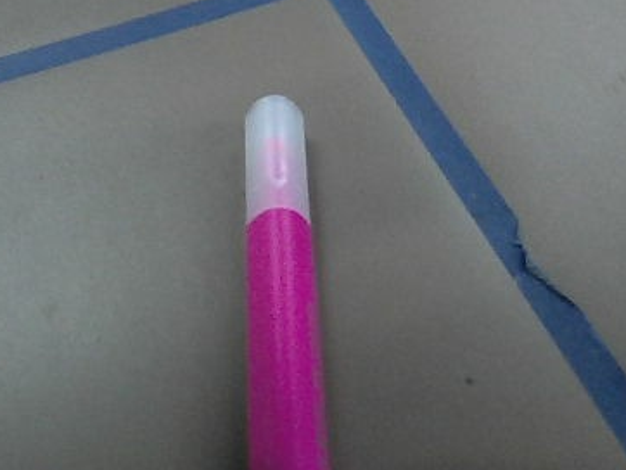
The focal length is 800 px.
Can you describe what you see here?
A bright pink pen or marker with a translucent whitish end is on a plain grey-brown surface. Strips of blue tape run across the surface at the upper left and down the right side, and the right strip has a rumpled spot.

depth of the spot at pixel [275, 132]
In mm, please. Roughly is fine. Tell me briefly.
The depth is 202 mm.

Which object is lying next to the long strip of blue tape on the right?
A pink marker-like pen

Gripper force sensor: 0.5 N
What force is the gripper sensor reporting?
0.5 N

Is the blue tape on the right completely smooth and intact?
No, it is wrinkled or torn at one spot along its edge.

